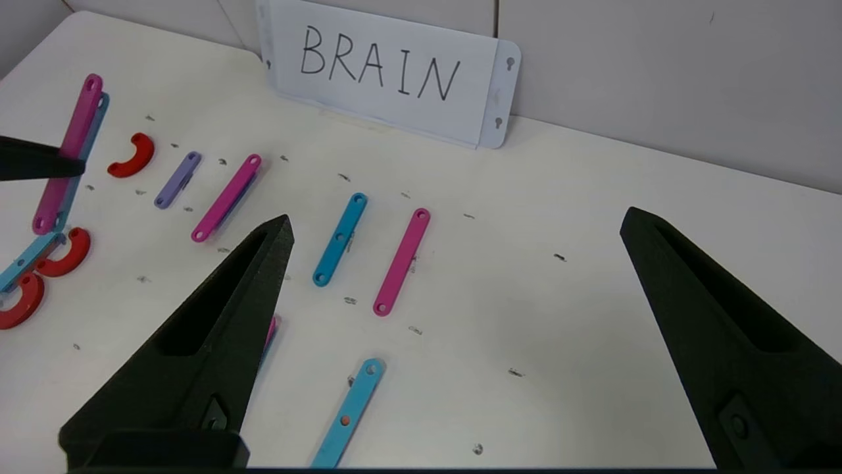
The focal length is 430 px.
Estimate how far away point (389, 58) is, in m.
0.50
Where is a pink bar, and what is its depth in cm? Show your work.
Position in the image: (393, 282)
Edges: (379, 315), (424, 208)
Size in the image = sqrt((424 - 379)**2 + (315 - 208)**2) = 116 px
Actual size ~ 12.9 cm
Depth = focal length * actual size / size in the image = 430 * 12.9 / 116 = 47.8 cm
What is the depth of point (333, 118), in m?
0.57
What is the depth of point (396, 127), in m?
0.55
